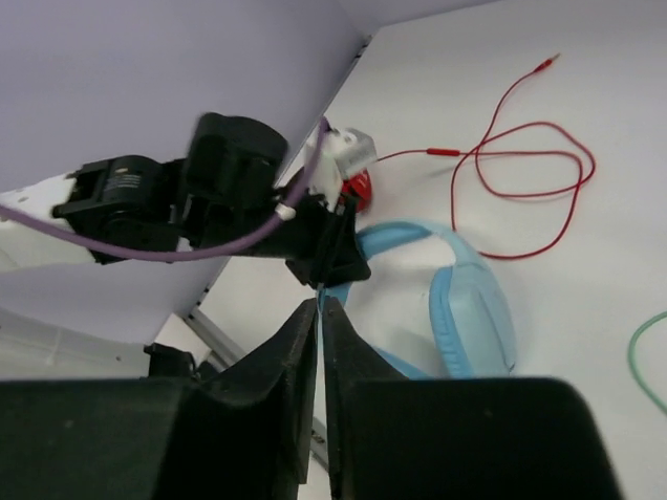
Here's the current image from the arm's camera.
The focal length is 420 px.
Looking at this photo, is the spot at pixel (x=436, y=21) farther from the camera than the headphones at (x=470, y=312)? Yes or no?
Yes
